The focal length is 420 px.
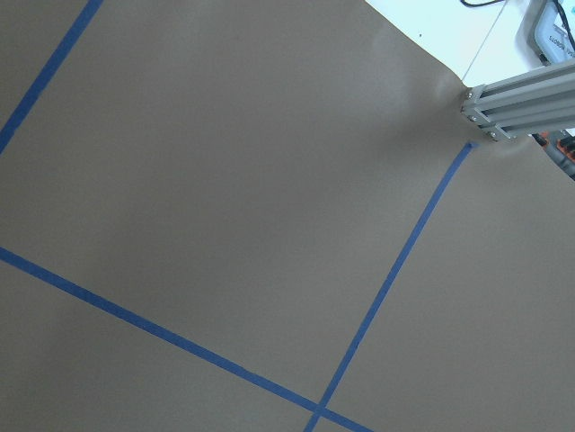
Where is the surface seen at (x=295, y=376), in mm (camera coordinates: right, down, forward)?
(8, 170, 450)

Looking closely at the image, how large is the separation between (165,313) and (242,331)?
0.079 m

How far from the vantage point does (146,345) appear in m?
0.405

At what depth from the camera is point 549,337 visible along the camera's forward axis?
0.547 metres

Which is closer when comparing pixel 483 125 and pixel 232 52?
pixel 232 52

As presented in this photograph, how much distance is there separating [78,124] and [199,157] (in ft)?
0.359

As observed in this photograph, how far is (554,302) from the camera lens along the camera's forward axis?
0.545 meters

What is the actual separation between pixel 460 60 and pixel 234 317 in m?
0.476

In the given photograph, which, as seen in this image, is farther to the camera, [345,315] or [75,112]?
[345,315]

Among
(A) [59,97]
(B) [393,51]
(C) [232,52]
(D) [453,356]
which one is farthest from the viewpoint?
(D) [453,356]

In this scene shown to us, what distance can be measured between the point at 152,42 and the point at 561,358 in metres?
0.627

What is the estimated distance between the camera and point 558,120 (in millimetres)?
407

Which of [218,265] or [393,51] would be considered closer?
[218,265]

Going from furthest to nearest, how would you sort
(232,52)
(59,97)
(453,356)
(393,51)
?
(453,356), (393,51), (232,52), (59,97)

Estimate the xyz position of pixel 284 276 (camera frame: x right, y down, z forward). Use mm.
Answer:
(-4, 61, 439)

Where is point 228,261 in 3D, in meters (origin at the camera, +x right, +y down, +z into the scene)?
(-0.060, 0.043, 0.422)

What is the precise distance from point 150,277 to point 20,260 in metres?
0.112

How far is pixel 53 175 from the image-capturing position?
37.2 centimetres

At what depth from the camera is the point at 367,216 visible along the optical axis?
0.461 metres

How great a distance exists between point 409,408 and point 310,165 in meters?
0.309

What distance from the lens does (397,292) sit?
47.9cm

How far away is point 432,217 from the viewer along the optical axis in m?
0.484

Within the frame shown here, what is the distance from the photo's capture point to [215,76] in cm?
40.6
